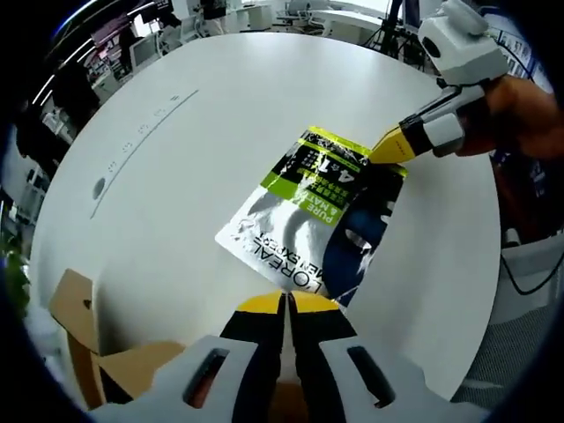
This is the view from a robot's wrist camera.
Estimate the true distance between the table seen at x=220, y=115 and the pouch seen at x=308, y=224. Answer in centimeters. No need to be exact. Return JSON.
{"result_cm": 19}
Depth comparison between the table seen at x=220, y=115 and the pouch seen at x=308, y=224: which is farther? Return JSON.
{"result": "table"}
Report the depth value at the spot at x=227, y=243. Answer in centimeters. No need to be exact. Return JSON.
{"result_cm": 15}
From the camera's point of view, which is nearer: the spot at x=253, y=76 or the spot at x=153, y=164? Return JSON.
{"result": "spot at x=153, y=164"}
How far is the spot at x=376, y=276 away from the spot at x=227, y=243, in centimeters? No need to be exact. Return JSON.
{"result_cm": 13}
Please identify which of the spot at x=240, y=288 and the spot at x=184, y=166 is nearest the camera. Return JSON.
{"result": "spot at x=240, y=288"}
